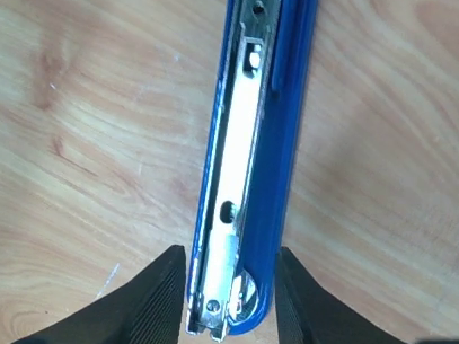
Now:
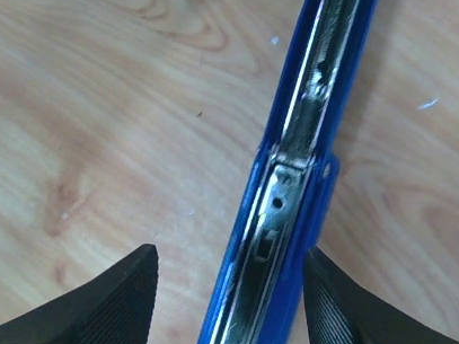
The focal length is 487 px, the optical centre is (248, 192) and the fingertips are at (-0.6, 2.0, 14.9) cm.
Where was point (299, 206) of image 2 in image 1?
[280, 9]
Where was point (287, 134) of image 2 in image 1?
out of view
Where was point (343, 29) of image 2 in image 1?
out of view
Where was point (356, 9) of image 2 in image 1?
out of view
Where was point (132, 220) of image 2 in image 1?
[119, 76]
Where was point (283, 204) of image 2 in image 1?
[264, 10]
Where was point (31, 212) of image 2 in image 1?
[19, 89]
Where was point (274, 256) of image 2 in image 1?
[261, 65]
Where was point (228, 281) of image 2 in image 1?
[220, 102]
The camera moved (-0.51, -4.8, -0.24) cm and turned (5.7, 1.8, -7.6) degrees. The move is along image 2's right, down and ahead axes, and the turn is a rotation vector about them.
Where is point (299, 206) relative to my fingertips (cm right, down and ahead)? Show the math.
In image 1: (280, 9)
Lens distortion: small
Corrected for the turn = (280, 9) rotated by (-5.7, -1.8, 7.6) degrees = (284, 67)
Shift in y = 67 - 206 = -139 px
Pixels from centre = 67 - 192 = -125 px
Depth = (focal length × move down - pixels from centre × move ahead) / shift = (487 × (-4.8) - (-125) × (-0.24)) / (-139) = (-2337.6 - 30) / (-139) = -2367.6 / (-139) = 17.0 cm
Right of the camera = (x - centre x) × depth / focal length = (299 - 248) × 17.0 / 487 = 1.8 cm
Down from the camera = (y - centre y) × depth / focal length = (206 - 192) × 17.0 / 487 = 0.5 cm
From the fingertips = (right, down, depth) - fingertips = (1.8, 0.5, 17.0) - (-0.6, 2.0, 14.9) = (2.4, -1.5, 2.1) cm
Would closing now pinch that exact spot? no
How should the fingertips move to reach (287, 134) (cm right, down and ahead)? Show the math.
In image 1: out of view, so can't triangulate
Depth ≈ 16.9 cm
Right of the camera = (x - centre x) × depth / focal length = (287 - 248) × 16.9 / 487 = 1.4 cm
Down from the camera = (y - centre y) × depth / focal length = (134 - 192) × 16.9 / 487 = -2.0 cm
From the fingertips = (right, down, depth) - fingertips = (1.4, -2.0, 16.9) - (-0.6, 2.0, 14.9) = (2.0, -4.0, 2.0) cm
Would closing now pinch that exact spot? no
